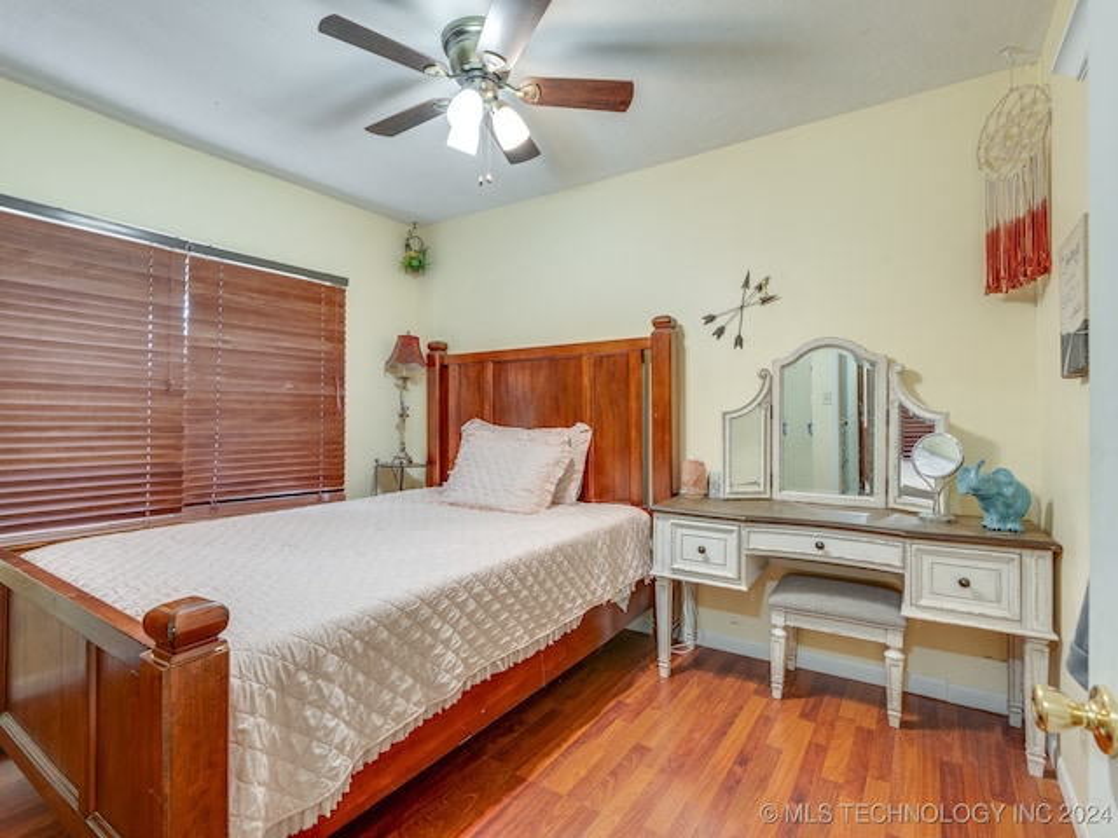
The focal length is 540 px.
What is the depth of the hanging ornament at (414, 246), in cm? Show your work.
Edges: (414, 223), (414, 274)
Real span: about 34.9 cm
Span in the image = 274 - 223 = 51 px
Depth = focal length * real span / span in the image = 540 * 34.9 / 51 = 369.5 cm
